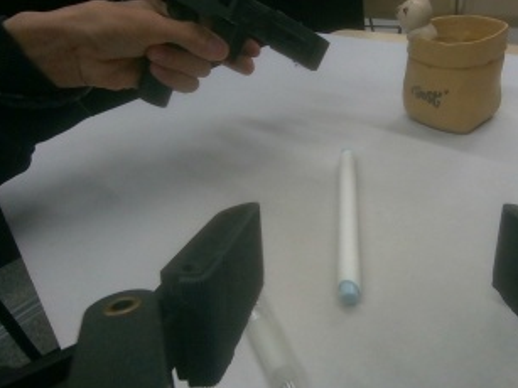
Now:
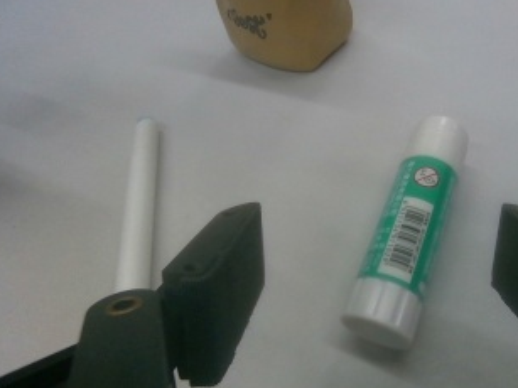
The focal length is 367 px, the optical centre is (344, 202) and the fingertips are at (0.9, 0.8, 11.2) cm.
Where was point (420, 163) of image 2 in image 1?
out of view
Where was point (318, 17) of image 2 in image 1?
[480, 96]
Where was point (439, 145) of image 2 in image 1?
out of view
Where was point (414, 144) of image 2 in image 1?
out of view
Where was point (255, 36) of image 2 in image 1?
[430, 105]
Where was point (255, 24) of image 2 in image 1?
[433, 97]
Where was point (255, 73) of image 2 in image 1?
[422, 131]
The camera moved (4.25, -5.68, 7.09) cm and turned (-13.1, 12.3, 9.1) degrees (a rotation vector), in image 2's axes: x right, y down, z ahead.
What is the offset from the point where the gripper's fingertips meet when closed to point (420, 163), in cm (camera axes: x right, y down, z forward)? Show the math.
In image 1: out of view, so can't triangulate
Estimated depth ≈ 14.8 cm
Right of the camera = (x − centre x) × depth / focal length = (420 − 344) × 14.8 / 367 = 3.1 cm
Down from the camera = (y − centre y) × depth / focal length = (163 − 202) × 14.8 / 367 = -1.6 cm
Offset = (right, down, depth) − fingertips = (3.1, -1.6, 14.8) − (0.9, 0.8, 11.2) = (2.2, -2.4, 3.6) cm
Between the fingers? no
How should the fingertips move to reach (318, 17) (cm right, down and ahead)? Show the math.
In image 1: (480, 96)
Lens distortion: small
With the camera's turn undone = (480, 96) rotated by (13.1, -12.3, -9.1) degrees = (379, -10)
Disparity in x = 379 − 318 = 61 px
Pixels from centre = 379 − 344 = 35 px
Depth = (focal length × move right − pixels from centre × move ahead) / disparity = (367 × 4.25 − 35 × 7.09) / 61 = (1559.75 − 248.15) / 61 = 1311.6 / 61 = 21.5 cm
Right of the camera = (x − centre x) × depth / focal length = (318 − 344) × 21.5 / 367 = -1.5 cm
Down from the camera = (y − centre y) × depth / focal length = (17 − 202) × 21.5 / 367 = -10.8 cm
Offset = (right, down, depth) − fingertips = (-1.5, -10.8, 21.5) − (0.9, 0.8, 11.2) = (-2.4, -11.6, 10.3) cm
Between the fingers? no
